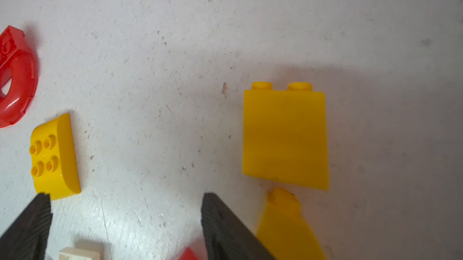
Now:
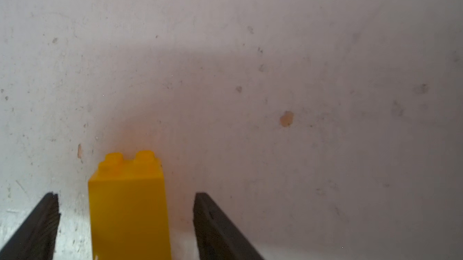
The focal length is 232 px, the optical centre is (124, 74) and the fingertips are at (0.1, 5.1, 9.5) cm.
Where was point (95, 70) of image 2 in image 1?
[246, 22]
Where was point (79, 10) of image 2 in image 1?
out of view
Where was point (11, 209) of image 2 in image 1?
[160, 126]
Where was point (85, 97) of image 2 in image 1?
[234, 44]
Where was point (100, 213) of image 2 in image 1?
[254, 115]
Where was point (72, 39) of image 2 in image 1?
out of view
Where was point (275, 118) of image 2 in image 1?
out of view
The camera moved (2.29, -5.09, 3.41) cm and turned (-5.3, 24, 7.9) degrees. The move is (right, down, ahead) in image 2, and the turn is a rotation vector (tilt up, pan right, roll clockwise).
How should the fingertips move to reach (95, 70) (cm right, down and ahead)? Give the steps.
In image 1: (246, 22)
Lens distortion: small
Corrected for the turn = (246, 22) rotated by (5.3, -24, -7.9) degrees = (132, -3)
Parallax in y = -3 - 70 = -73 px
Pixels from centre = -3 - 74 = -77 px
Depth = (focal length × move down - pixels from centre × move ahead) / parallax = (232 × (-5.09) - (-77) × 3.41) / (-73) = (-1180.88 - (-262.57)) / (-73) = -918.31 / (-73) = 12.6 cm
Right of the camera = (x - centre x) × depth / focal length = (95 - 124) × 12.6 / 232 = -1.6 cm
Down from the camera = (y - centre y) × depth / focal length = (70 - 74) × 12.6 / 232 = -0.2 cm
Offset = (right, down, depth) - fingertips = (-1.6, -0.2, 12.6) - (0.1, 5.1, 9.5) = (-1.7, -5.3, 3.1) cm
Would the fingertips close on that exact spot? no
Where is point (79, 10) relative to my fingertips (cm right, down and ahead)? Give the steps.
In image 1: out of view, so can't triangulate
Depth ≈ 13.7 cm
Right of the camera ≈ -2.6 cm
Down from the camera ≈ -3.5 cm
Offset = (right, down, depth) - fingertips = (-2.6, -3.5, 13.7) - (0.1, 5.1, 9.5) = (-2.7, -8.6, 4.2) cm
Would the fingertips close on that exact spot? no
